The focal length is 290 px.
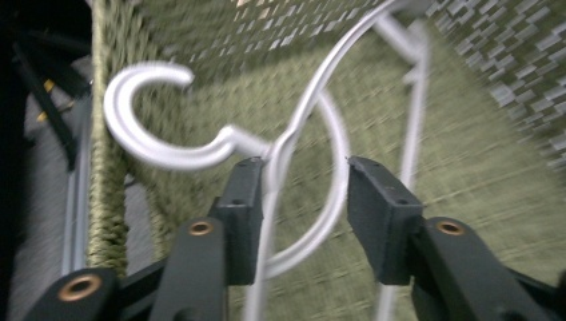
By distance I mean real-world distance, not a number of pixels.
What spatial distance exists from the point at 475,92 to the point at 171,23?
251 millimetres

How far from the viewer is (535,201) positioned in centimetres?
19.1

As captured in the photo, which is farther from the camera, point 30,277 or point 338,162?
point 30,277

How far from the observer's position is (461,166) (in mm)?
208

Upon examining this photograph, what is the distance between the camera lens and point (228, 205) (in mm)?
75

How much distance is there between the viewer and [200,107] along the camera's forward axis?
0.869ft

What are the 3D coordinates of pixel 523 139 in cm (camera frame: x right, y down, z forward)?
(17.4, -1.5, 20.8)

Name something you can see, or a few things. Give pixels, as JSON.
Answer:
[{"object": "hanger", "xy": [294, 134]}]

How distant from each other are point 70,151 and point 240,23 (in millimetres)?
1212

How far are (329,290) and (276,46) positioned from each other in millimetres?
216

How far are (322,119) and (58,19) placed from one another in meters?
1.275

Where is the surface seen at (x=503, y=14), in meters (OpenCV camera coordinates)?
(0.153, -0.101, 0.199)

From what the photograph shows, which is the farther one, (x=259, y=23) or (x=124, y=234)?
(x=259, y=23)

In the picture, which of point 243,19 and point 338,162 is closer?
point 338,162

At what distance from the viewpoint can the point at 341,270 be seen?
7.53 inches

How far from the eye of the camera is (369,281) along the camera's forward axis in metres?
0.186

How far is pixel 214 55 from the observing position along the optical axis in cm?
26.8

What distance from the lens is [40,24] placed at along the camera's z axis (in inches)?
40.27
